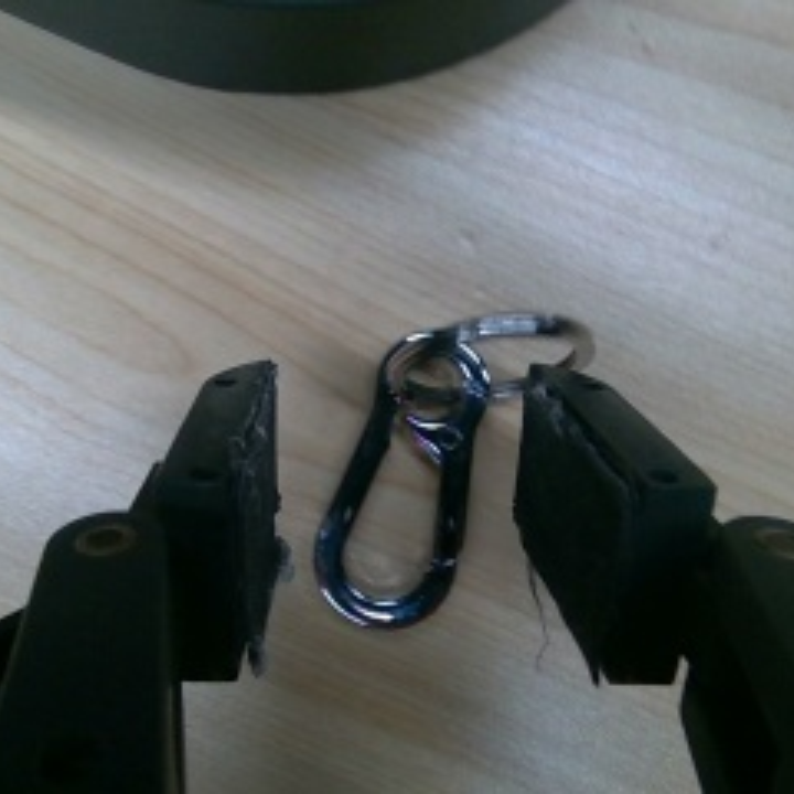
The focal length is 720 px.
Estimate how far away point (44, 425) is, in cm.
12.0
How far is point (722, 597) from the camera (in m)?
0.066
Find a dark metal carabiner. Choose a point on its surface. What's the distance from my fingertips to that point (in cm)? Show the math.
Where the fingertips would meet: at (396, 438), depth ≈ 11.2 cm
Dark metal carabiner: at (444, 431), depth ≈ 12.0 cm
Forward = object depth - fingertip depth = 12.0 - 11.2 = 0.8 cm
Right of the fingertips ≈ 0.9 cm
Down from the fingertips ≈ -0.1 cm
Distance = √(forward² + right² + down²) = √(0.8² + 0.9² + (-0.1)²) = 1.2 cm
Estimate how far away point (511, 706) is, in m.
0.122
